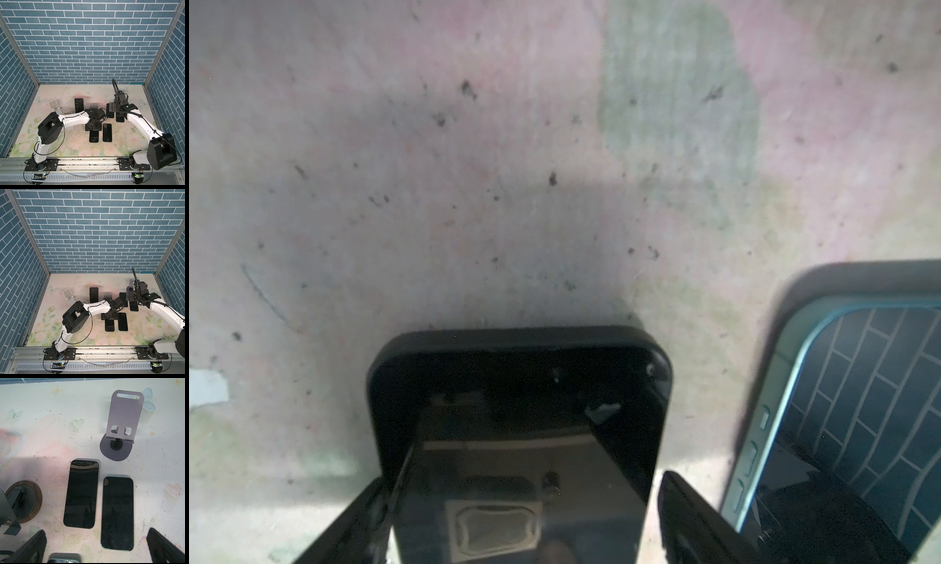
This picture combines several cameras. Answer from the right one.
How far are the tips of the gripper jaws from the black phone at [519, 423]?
2.5 cm

